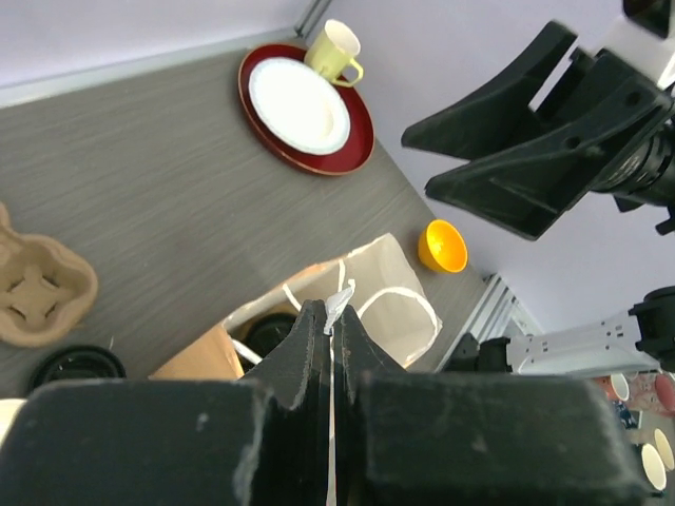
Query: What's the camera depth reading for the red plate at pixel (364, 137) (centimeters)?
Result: Approx. 87.9 centimetres.
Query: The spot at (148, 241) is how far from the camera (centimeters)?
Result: Approx. 56.1 centimetres.
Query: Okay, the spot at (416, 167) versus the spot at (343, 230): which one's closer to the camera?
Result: The spot at (343, 230).
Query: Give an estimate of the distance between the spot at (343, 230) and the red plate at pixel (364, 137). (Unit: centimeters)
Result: Approx. 23.7 centimetres.
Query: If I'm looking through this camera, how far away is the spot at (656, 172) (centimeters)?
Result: Approx. 26.9 centimetres.
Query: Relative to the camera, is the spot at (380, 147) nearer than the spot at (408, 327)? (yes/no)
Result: No.
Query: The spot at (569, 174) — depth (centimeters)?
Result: Approx. 23.9 centimetres.
